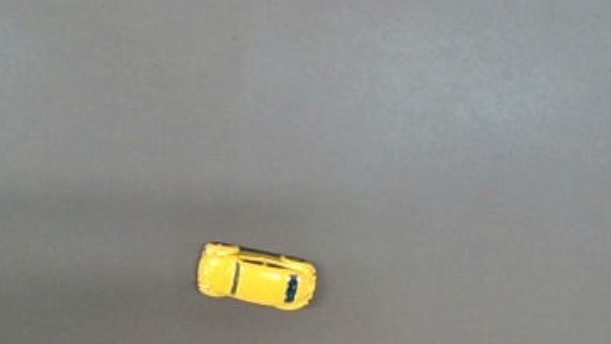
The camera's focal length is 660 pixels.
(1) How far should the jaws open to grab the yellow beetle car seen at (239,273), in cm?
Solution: roughly 4.5cm
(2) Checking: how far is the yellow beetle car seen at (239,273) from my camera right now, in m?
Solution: The camera is 0.574m from the yellow beetle car seen at (239,273).
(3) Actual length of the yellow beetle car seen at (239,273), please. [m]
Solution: I make the yellow beetle car seen at (239,273) about 0.106m.
